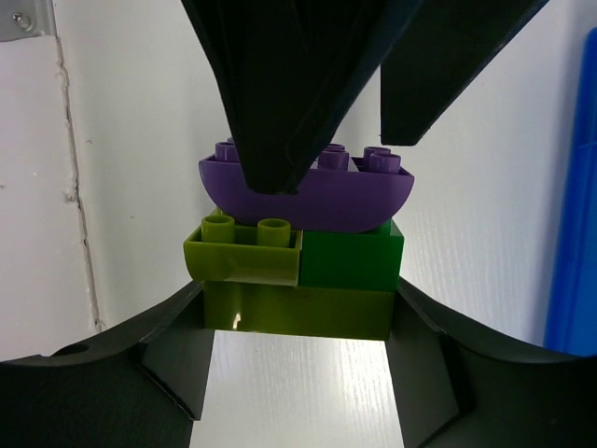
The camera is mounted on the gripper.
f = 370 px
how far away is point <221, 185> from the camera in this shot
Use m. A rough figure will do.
0.11 m
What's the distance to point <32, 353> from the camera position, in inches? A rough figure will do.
11 in
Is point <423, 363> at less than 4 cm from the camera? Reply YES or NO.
NO
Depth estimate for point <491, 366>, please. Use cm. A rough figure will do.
6 cm
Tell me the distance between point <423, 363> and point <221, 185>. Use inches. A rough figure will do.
3 in
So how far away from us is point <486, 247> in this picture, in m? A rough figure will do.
0.27 m
